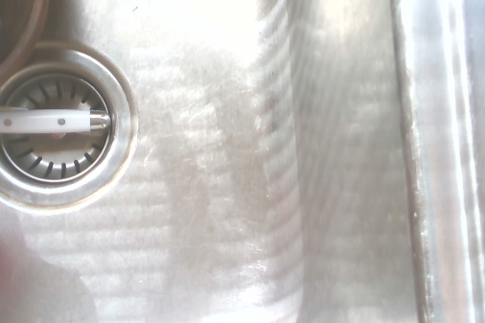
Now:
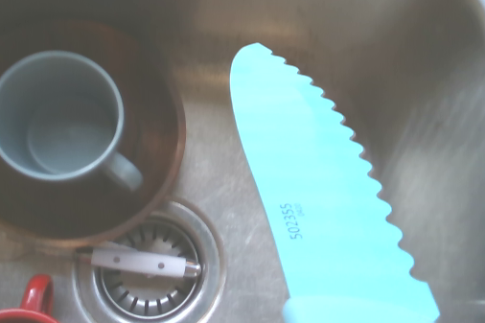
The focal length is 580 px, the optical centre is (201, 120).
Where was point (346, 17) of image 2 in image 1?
out of view
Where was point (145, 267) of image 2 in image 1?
[43, 127]
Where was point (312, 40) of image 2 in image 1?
out of view
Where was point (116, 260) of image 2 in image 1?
[7, 123]
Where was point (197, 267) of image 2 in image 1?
[106, 117]
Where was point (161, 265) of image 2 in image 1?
[61, 122]
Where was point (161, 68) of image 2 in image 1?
out of view
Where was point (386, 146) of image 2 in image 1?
out of view
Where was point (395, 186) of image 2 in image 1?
out of view
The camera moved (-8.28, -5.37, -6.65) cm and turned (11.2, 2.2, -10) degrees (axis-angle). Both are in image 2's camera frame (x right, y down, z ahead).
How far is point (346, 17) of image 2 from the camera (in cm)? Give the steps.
In image 1: out of view, so can't triangulate
Depth by eye ≈ 39.7 cm
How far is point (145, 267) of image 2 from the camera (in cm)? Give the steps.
In image 1: (43, 127)
Lens distortion: small
With the camera's turn undone = (43, 127) rotated by (-11.2, -2.2, 10) degrees = (7, 212)
Shift in x = 7 - 145 = -138 px
Pixels from centre = 7 - 201 = -194 px
Depth = (focal length · move right - pixels from centre · move ahead) / shift = (580 · (-8.28) - (-194) · (-6.65)) / (-138) = (-4802.4 - 1290.1) / (-138) = -6092.5 / (-138) = 44.1 cm
